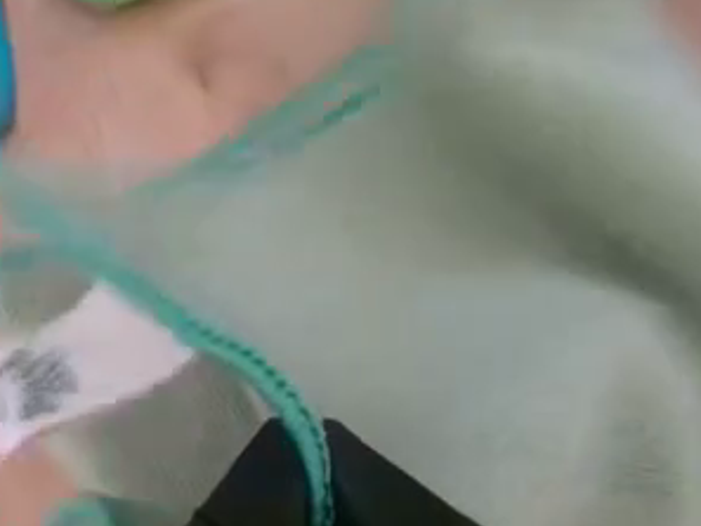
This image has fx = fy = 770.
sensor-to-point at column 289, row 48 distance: 9.5 inches
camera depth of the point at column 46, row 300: 8.6 inches
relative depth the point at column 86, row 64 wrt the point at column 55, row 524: 1.8 inches
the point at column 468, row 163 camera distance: 8.6 inches
